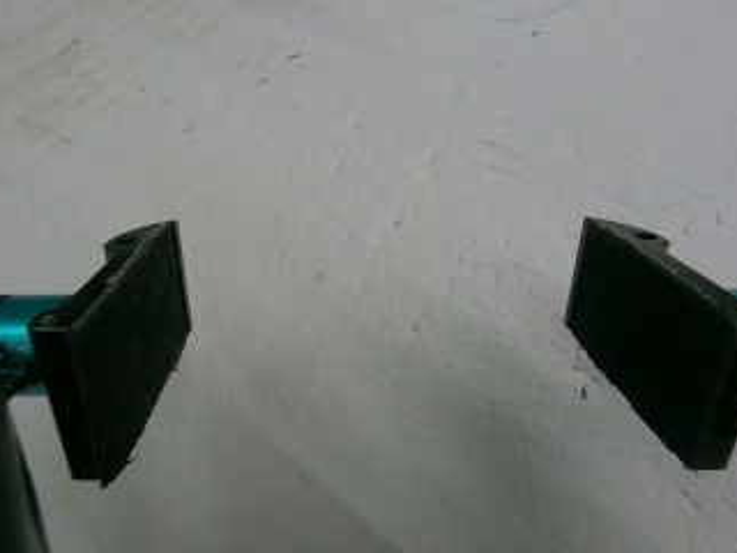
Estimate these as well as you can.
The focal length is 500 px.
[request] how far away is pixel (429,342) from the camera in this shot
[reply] 12.2 centimeters
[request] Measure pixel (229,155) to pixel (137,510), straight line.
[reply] 10.3 centimeters
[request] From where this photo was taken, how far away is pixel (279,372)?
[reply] 11.7 centimeters
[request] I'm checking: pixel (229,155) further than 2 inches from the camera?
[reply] Yes
